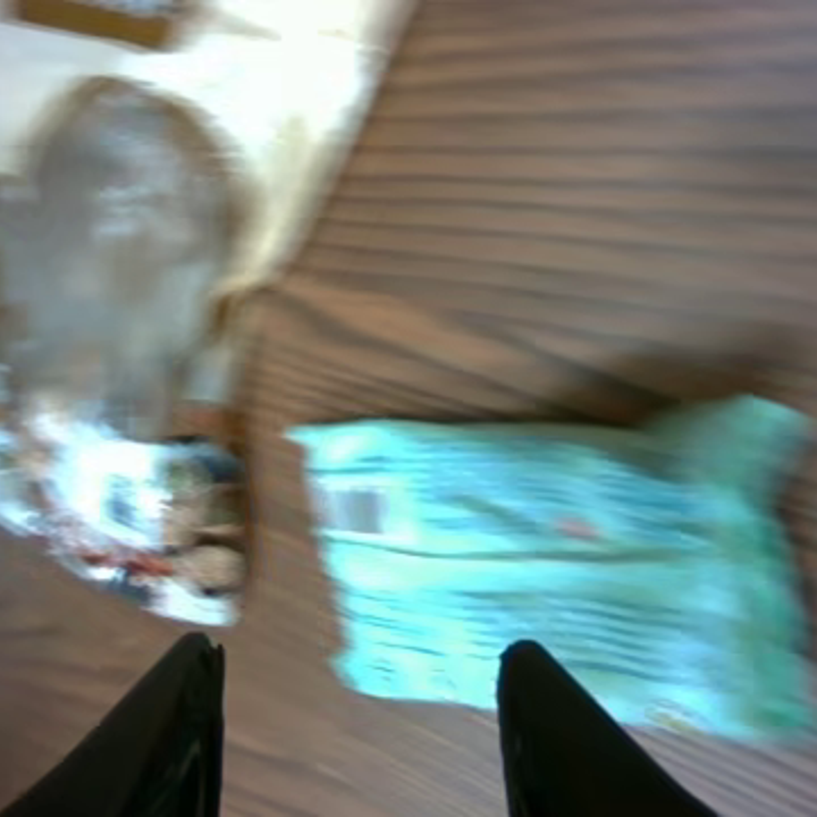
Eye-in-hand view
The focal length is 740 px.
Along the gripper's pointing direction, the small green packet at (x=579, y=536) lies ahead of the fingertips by 6.6 cm.
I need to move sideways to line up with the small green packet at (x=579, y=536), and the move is 4.4 cm right.
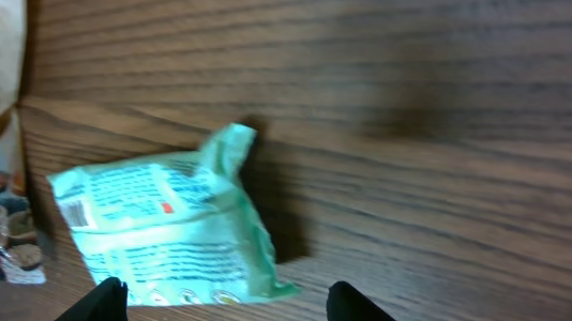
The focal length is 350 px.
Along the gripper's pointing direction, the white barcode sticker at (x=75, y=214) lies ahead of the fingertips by 7.3 cm.
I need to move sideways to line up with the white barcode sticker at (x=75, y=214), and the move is 8.0 cm left.
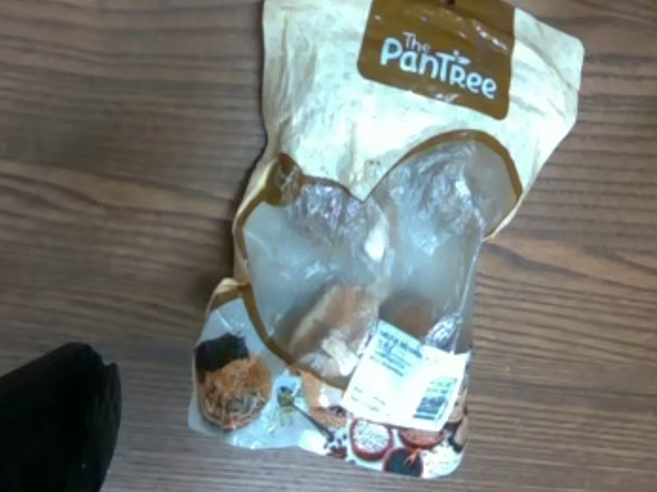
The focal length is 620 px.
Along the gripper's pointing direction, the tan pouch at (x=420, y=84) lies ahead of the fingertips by 17.8 cm.
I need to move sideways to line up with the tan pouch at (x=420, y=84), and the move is 0.8 cm right.
